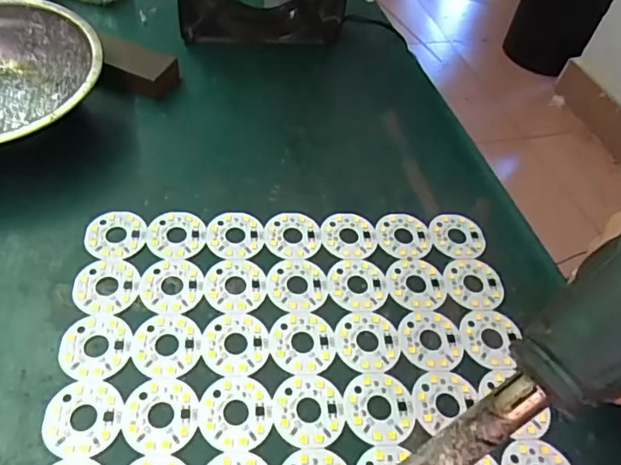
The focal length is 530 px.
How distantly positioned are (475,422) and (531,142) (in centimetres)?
157.2

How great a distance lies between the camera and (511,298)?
0.934ft

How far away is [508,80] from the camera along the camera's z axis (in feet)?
5.845

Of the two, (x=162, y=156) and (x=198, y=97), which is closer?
(x=162, y=156)

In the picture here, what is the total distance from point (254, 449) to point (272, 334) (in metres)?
0.051

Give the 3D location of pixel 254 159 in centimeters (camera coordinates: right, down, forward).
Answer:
(-3.4, -4.5, 31.6)

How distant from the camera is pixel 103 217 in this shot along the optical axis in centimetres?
27.6

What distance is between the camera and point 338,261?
281 millimetres

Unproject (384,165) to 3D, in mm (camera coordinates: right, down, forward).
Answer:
(45, -41, 325)

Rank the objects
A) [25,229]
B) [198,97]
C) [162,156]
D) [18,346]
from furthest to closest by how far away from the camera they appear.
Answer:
1. [198,97]
2. [162,156]
3. [25,229]
4. [18,346]

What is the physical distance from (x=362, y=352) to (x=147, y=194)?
146 mm

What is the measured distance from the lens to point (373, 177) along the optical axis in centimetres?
31.9

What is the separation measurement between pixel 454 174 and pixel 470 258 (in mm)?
62

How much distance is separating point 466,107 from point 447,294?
4.789 feet

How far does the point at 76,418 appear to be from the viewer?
0.216 meters

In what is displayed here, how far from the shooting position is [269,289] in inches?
10.42

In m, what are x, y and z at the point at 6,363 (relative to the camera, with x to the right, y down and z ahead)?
(-0.131, 0.057, 0.227)

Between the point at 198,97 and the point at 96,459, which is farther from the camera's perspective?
the point at 198,97

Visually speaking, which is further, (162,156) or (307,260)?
(162,156)

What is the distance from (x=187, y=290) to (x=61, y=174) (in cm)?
11.3

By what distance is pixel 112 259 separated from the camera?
0.861 ft

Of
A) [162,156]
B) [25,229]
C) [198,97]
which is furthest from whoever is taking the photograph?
[198,97]

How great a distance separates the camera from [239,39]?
0.392 m
